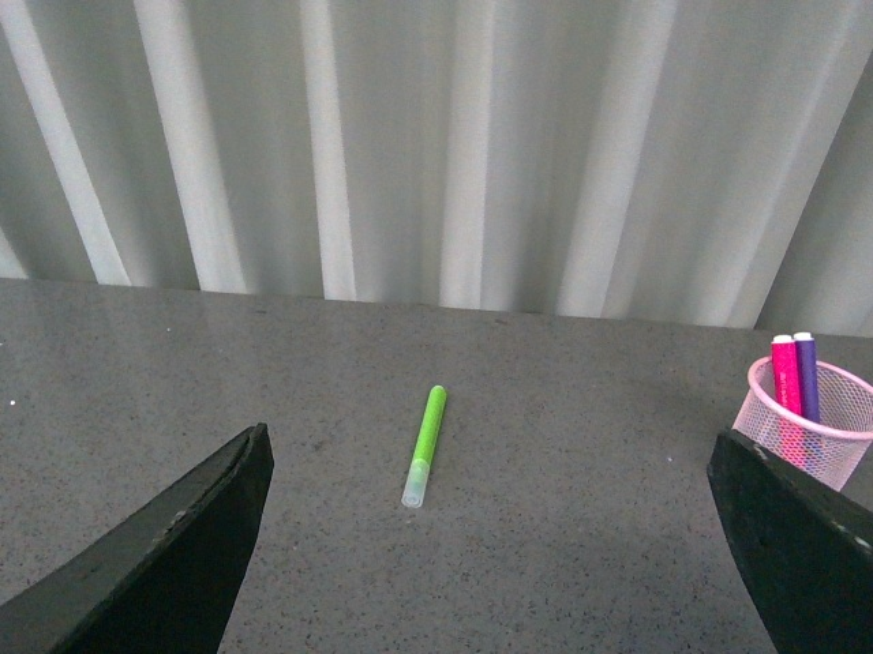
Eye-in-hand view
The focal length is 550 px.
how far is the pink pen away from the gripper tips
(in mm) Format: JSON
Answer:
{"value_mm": 372}
